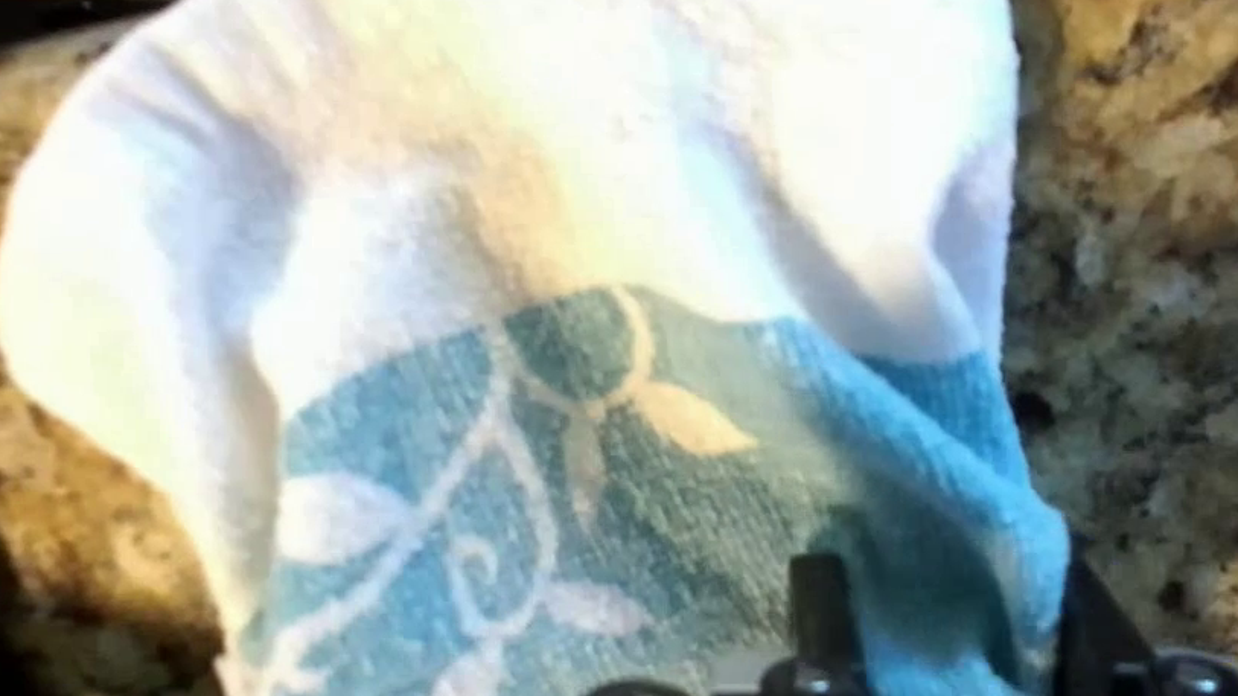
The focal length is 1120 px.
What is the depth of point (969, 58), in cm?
14.2
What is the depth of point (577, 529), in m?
0.155
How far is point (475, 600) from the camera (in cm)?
15.3
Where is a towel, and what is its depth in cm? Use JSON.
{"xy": [500, 255], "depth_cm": 15.4}
